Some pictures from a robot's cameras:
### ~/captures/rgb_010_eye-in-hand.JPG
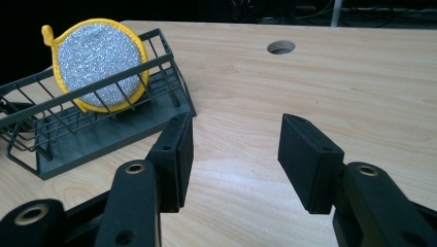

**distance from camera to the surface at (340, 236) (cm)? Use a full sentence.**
The surface at (340, 236) appears at a camera distance of 6.8 centimeters.

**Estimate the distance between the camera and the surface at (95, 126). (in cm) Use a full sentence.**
In this image, the depth of the surface at (95, 126) is roughly 32.6 centimeters.

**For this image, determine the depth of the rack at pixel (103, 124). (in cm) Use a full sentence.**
The estimated depth of the rack at pixel (103, 124) from the camera is 32.9 centimeters.

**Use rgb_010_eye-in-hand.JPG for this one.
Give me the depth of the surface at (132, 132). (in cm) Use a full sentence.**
The surface at (132, 132) has a depth from the camera of 31.2 centimeters.

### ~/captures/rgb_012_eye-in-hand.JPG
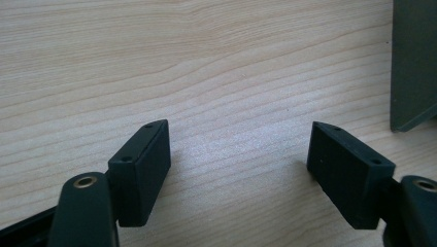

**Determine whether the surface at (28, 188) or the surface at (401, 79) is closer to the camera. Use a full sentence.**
Between the surface at (28, 188) and the surface at (401, 79), the one more in the foreground is the surface at (28, 188).

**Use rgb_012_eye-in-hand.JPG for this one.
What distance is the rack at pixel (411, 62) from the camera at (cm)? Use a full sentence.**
Measured from the camera, the rack at pixel (411, 62) is 12.0 centimeters away.

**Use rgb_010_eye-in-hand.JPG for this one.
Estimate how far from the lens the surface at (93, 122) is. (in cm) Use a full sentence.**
From the lens, the surface at (93, 122) is about 29.7 centimeters away.

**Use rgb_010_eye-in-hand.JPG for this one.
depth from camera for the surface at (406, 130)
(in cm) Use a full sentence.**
The depth of the surface at (406, 130) is 24.5 centimeters.

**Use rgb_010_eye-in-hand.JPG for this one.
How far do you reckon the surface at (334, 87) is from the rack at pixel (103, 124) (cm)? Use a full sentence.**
From the surface at (334, 87) to the rack at pixel (103, 124) it is 33.5 centimeters.

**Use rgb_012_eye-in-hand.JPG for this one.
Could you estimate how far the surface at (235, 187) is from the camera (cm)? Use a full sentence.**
The estimated depth of the surface at (235, 187) from the camera is 10.4 centimeters.

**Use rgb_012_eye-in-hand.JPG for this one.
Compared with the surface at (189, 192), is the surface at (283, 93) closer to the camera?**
no

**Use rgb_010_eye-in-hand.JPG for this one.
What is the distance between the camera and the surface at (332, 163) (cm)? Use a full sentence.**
The depth of the surface at (332, 163) is 7.3 centimeters.

